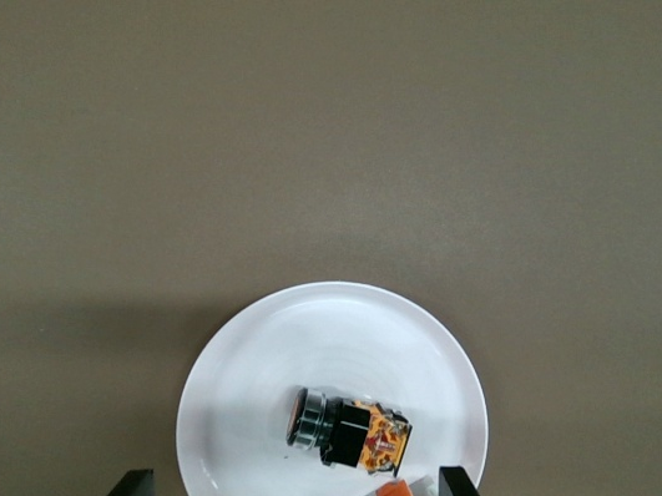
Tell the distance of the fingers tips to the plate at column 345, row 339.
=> The gap is 13.7 centimeters.
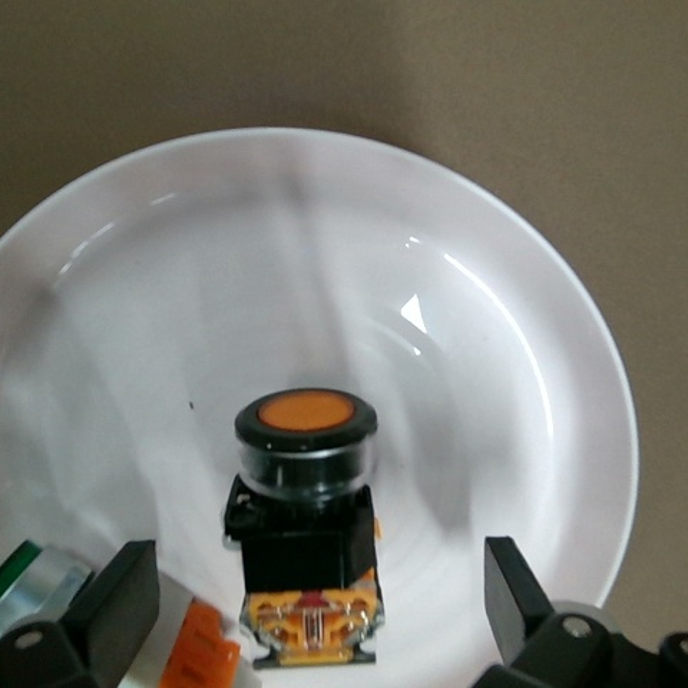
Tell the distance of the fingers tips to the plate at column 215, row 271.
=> The gap is 8.6 centimeters.
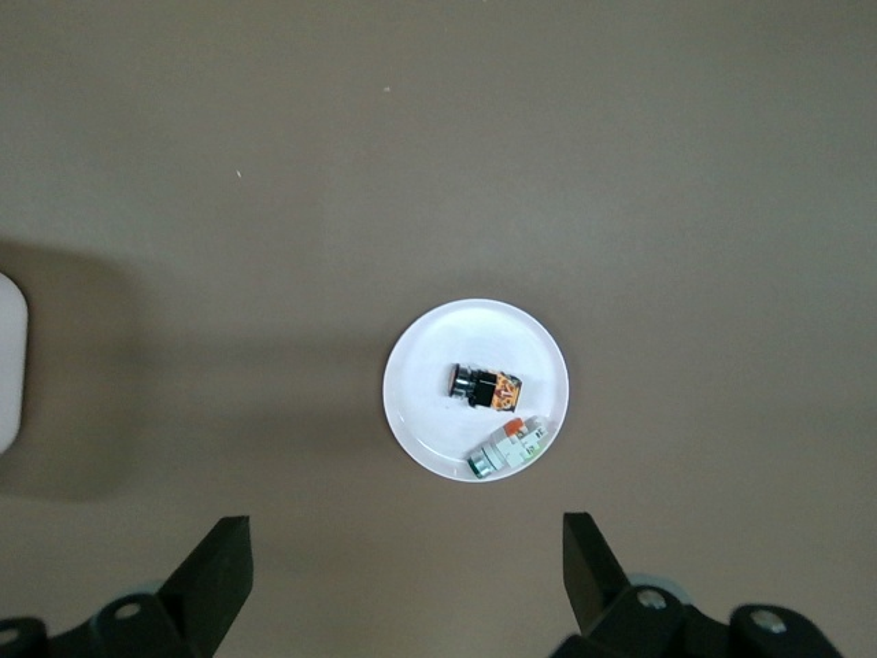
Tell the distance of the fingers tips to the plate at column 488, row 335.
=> The gap is 37.9 centimeters.
